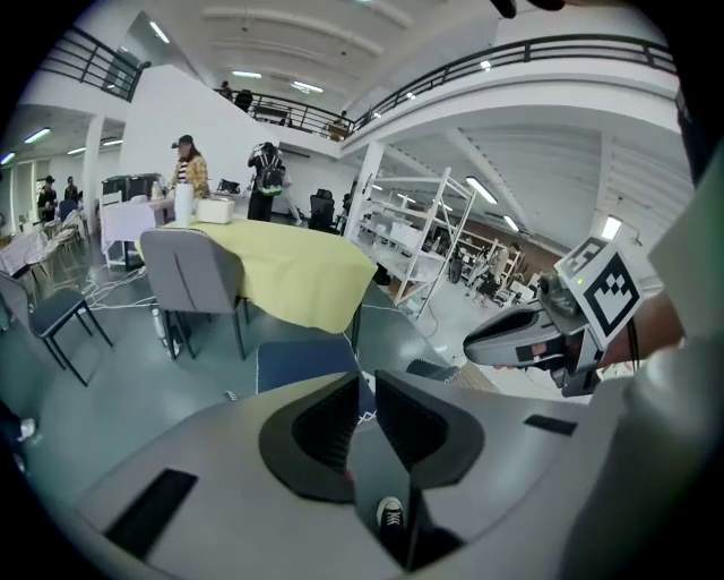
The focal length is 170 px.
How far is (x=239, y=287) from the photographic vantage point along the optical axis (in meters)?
0.72

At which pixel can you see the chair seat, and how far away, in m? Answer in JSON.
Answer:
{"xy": [300, 361], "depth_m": 0.605}

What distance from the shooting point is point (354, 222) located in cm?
347.6

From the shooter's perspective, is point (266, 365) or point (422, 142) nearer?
point (266, 365)

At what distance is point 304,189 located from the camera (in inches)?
220.92

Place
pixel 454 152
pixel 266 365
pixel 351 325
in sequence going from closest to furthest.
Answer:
pixel 266 365
pixel 351 325
pixel 454 152

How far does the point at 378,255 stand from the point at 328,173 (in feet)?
16.26

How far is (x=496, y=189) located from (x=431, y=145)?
5.397 ft

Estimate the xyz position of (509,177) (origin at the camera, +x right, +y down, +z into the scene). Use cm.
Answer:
(276.1, -207.6, 234.1)

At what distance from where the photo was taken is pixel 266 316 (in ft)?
4.39

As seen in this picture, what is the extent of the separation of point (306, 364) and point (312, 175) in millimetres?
6662

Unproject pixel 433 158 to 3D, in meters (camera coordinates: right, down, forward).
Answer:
(1.566, -2.910, 3.197)

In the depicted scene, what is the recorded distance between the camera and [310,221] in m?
3.04

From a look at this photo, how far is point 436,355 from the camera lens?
5.098 ft

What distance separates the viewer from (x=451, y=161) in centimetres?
297.5

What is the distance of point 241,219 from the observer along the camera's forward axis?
101.6cm

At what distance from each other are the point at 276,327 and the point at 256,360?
0.35 meters
